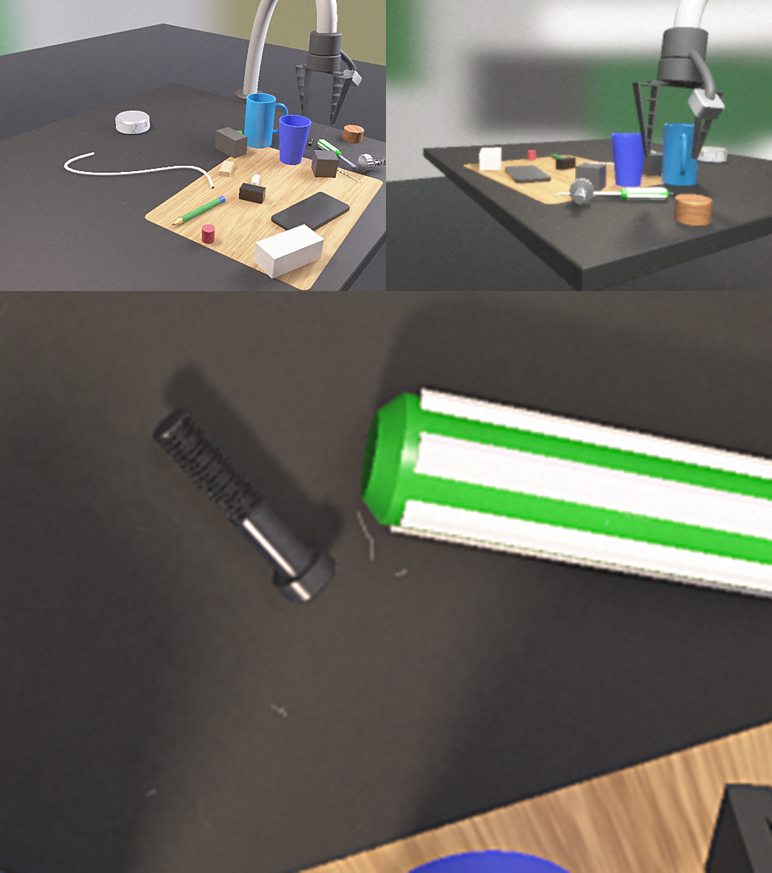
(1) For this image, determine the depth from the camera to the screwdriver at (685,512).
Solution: 0.149m
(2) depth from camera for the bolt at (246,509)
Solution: 0.159m
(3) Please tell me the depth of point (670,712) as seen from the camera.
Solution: 0.194m
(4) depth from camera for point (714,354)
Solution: 0.156m
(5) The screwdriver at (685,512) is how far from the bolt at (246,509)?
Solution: 0.061m
